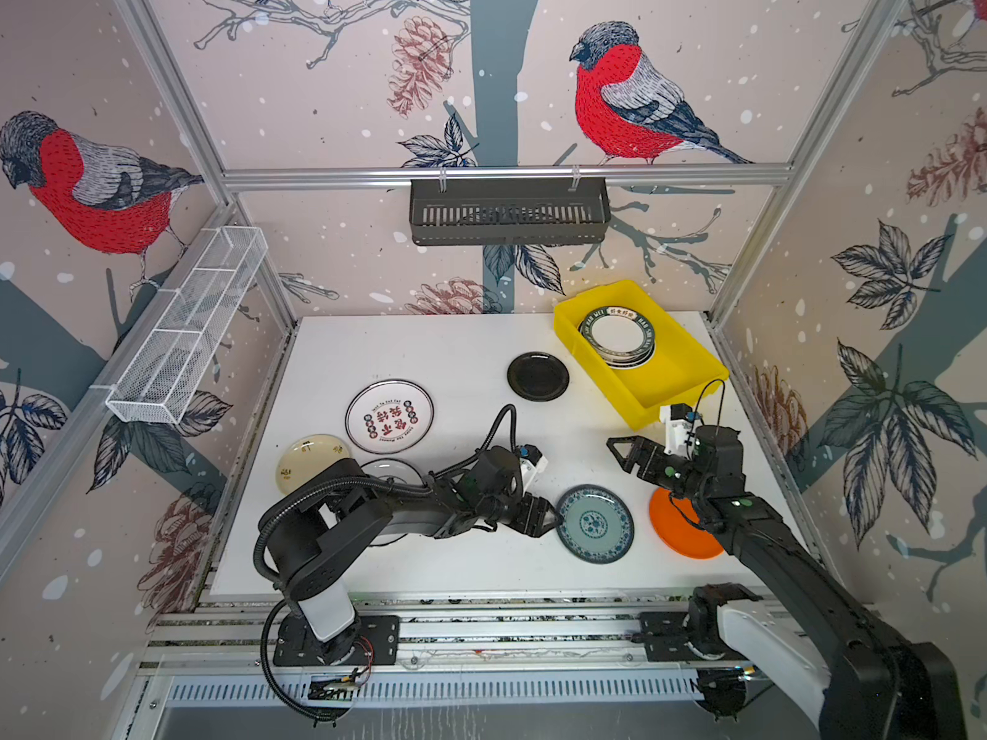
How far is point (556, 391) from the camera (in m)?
1.07
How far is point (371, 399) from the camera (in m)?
1.07
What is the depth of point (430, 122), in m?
0.91
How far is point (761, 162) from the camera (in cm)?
96.8
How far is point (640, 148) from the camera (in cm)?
95.6
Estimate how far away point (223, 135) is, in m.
0.92
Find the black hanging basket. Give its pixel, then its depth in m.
(438, 215), 0.970 m
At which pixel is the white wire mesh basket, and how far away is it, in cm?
(187, 320), 81.0 cm
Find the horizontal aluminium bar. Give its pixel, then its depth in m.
(239, 178), 0.957 m
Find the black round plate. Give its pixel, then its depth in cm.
(540, 377), 108.2 cm
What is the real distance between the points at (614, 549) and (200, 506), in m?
0.82
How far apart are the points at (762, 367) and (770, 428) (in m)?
0.14
